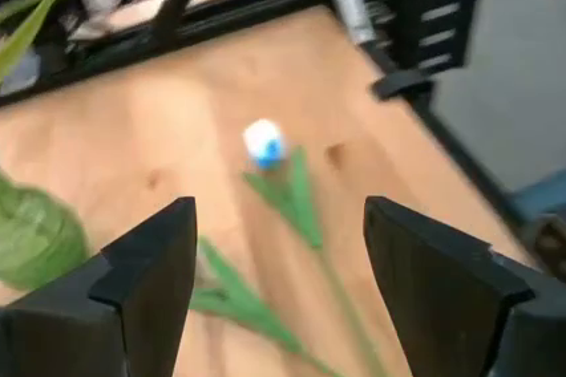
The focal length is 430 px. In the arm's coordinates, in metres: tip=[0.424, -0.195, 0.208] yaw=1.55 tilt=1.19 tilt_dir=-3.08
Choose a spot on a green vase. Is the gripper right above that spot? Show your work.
Green vase: pixel (5, 218)
Spot straight below the gripper: below the picture
Gap right in the picture: about -0.209 m
Gap up in the picture: about 0.128 m
Picture right, in the arm's axes = (cos(yaw), sin(yaw)) = (cos(1.55), sin(1.55)) = (0.021, 1.000)
Picture up, in the arm's axes = (-sin(yaw), cos(yaw)) = (-1.000, 0.021)
Move = gap right * picture right + gap up * picture up = -0.209 * (0.021, 1.000) + 0.128 * (-1.000, 0.021) = (-0.132, -0.206) m
New position = tip + move = (0.424, -0.195) + (-0.132, -0.206) = (0.292, -0.401) m
Length of the move = sqrt((-0.132)^2 + (-0.206)^2) = 0.245 m
Lined up (within 0.02 m)? 0.245 >= 0.02, so no
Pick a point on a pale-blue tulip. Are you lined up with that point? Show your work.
Pale-blue tulip: pixel (265, 145)
Spot straight below the gripper: below the picture
Gap right in the picture: about -0.023 m
Gap up in the picture: about 0.218 m
Picture right, in the arm's axes = (cos(yaw), sin(yaw)) = (cos(1.55), sin(1.55)) = (0.021, 1.000)
Picture up, in the arm's axes = (-sin(yaw), cos(yaw)) = (-1.000, 0.021)
Move = gap right * picture right + gap up * picture up = -0.023 * (0.021, 1.000) + 0.218 * (-1.000, 0.021) = (-0.218, -0.018) m
New position = tip + move = (0.424, -0.195) + (-0.218, -0.018) = (0.206, -0.213) m
Length of the move = sqrt((-0.218)^2 + (-0.018)^2) = 0.219 m
Lined up (within 0.02 m)? 0.219 >= 0.02, so no
